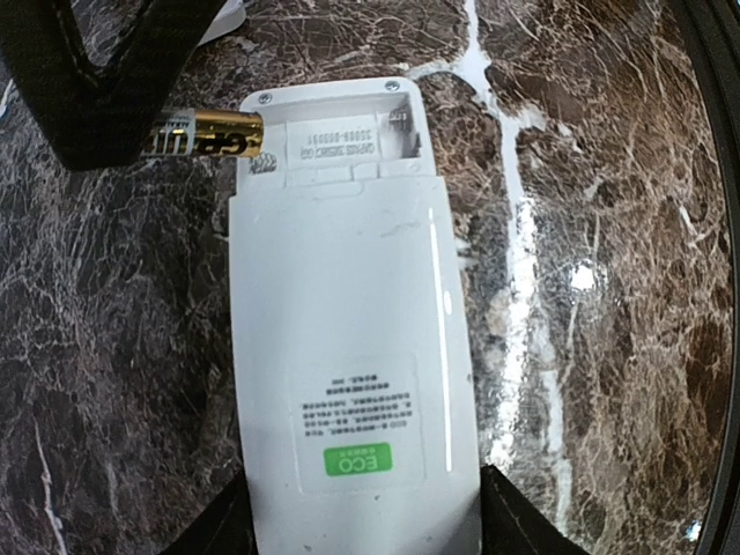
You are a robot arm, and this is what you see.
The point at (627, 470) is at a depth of 0.093 m.
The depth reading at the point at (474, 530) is 0.078 m.
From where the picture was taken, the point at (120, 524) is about 0.094 m away.
